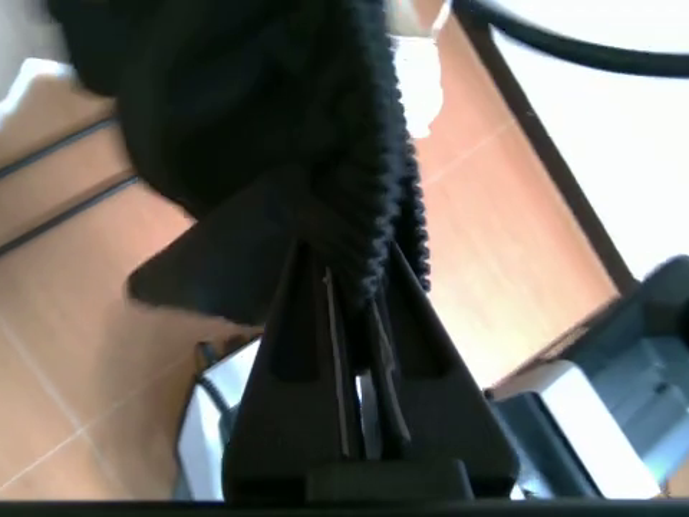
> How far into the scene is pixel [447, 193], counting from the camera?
I'd estimate 61.1 inches.
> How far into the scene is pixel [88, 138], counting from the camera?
I'd estimate 45.6 inches.
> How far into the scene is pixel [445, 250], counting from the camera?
I'd estimate 60.0 inches.
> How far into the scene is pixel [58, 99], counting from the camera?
I'd estimate 45.0 inches.
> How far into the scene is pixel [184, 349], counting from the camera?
I'd estimate 47.1 inches.
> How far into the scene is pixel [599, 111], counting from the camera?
I'd estimate 59.1 inches.
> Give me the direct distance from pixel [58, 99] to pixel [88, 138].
They're about 4.9 inches apart.
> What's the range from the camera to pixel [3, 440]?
The camera is 40.0 inches from pixel [3, 440].
